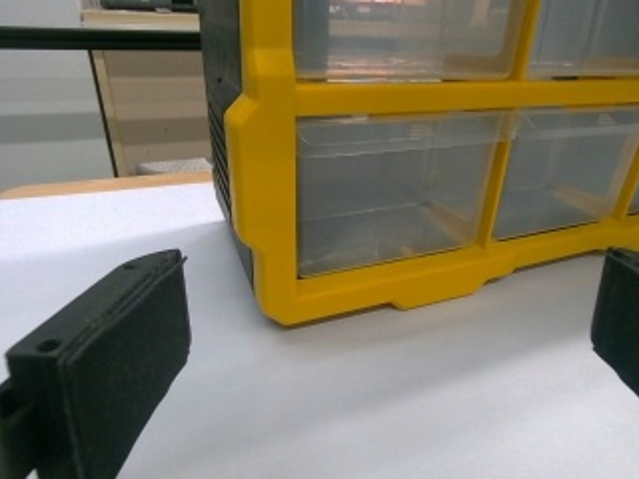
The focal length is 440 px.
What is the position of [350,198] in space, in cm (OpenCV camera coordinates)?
(1.6, -2.0, 21.5)

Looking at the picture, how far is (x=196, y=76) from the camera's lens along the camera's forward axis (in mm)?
1314

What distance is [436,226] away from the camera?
24.3 cm

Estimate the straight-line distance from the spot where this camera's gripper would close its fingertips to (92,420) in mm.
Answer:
71

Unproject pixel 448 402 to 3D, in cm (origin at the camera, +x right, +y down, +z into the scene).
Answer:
(5.6, 7.0, 18.4)

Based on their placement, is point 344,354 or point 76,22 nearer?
point 344,354

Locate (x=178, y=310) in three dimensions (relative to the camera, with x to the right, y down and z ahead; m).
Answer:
(-0.028, 0.014, 0.089)

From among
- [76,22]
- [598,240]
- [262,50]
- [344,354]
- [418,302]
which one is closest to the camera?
[262,50]

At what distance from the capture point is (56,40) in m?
0.91

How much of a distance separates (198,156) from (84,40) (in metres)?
0.53

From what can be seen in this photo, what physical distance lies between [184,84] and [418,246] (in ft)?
4.10

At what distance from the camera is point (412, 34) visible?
0.19 metres

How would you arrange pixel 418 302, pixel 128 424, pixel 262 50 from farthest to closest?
pixel 418 302
pixel 262 50
pixel 128 424

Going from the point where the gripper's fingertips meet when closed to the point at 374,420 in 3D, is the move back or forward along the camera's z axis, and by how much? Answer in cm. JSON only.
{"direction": "forward", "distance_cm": 6.3}

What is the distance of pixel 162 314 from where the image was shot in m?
0.08

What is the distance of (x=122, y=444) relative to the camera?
0.235 ft

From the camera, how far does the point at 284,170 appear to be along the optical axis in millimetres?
180

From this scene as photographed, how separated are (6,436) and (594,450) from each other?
0.19 metres

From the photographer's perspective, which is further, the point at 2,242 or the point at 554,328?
the point at 2,242

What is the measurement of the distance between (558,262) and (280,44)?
0.787 ft

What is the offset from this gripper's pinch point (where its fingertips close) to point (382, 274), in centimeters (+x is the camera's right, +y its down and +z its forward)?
(1.8, 1.1, 11.8)

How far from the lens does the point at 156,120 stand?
1330 mm

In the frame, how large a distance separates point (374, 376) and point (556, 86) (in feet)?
0.57

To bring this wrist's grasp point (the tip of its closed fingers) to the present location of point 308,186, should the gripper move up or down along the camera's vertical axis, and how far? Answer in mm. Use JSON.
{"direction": "up", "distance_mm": 32}

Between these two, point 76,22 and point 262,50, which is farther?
point 76,22

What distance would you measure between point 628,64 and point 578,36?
4.6 cm

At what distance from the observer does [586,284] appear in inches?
10.53
